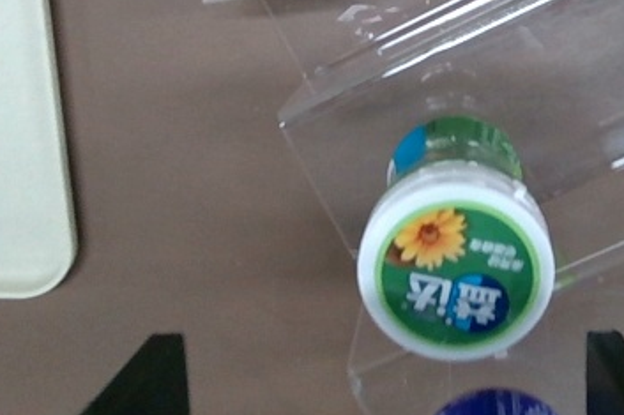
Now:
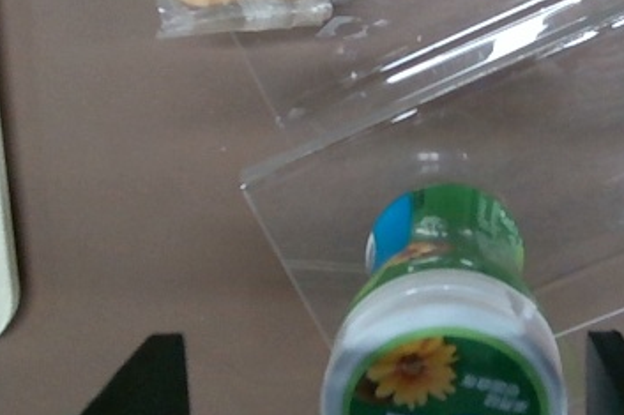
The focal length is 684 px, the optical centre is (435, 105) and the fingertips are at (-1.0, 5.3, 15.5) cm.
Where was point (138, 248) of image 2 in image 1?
[183, 199]
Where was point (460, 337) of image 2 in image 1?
[467, 209]
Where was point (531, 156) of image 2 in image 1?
[525, 92]
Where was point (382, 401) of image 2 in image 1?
[407, 263]
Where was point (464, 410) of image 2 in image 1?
[471, 269]
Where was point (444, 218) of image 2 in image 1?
[452, 135]
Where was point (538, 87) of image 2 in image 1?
[530, 32]
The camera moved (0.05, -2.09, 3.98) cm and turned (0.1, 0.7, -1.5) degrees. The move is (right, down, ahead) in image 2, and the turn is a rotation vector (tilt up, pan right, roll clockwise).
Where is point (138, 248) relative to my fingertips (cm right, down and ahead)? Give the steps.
In image 1: (183, 199)
Lens distortion: small
Corrected for the turn = (183, 199) rotated by (-0.1, -0.7, 1.5) degrees = (171, 194)
Shift in y = 194 − 248 = -54 px
Pixels from centre = 194 − 105 = 89 px
Depth = (focal length × move down − pixels from centre × move ahead) / shift = (684 × (-2.09) − 89 × 3.98) / (-54) = (-1429.56 − 354.22) / (-54) = -1783.78 / (-54) = 33.0 cm
Right of the camera = (x − centre x) × depth / focal length = (138 − 435) × 33.0 / 684 = -14.3 cm
Down from the camera = (y − centre y) × depth / focal length = (248 − 105) × 33.0 / 684 = 6.9 cm
From the fingertips = (right, down, depth) − fingertips = (-14.3, 6.9, 33.0) − (-1.0, 5.3, 15.5) = (-13.3, 1.6, 17.5) cm
Between the fingers? no
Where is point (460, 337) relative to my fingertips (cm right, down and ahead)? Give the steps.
In image 1: (467, 209)
Lens distortion: small
Corrected for the turn = (467, 209) rotated by (-0.1, -0.7, 1.5) degrees = (456, 211)
Shift in y = 211 − 337 = -126 px
Pixels from centre = 211 − 105 = 106 px
Depth = (focal length × move down − pixels from centre × move ahead) / shift = (684 × (-2.09) − 106 × 3.98) / (-126) = (-1429.56 − 421.88) / (-126) = -1851.44 / (-126) = 14.7 cm
Right of the camera = (x − centre x) × depth / focal length = (460 − 435) × 14.7 / 684 = 0.5 cm
Down from the camera = (y − centre y) × depth / focal length = (337 − 105) × 14.7 / 684 = 5.0 cm
From the fingertips = (right, down, depth) − fingertips = (0.5, 5.0, 14.7) − (-1.0, 5.3, 15.5) = (1.5, -0.3, -0.8) cm
Between the fingers? yes
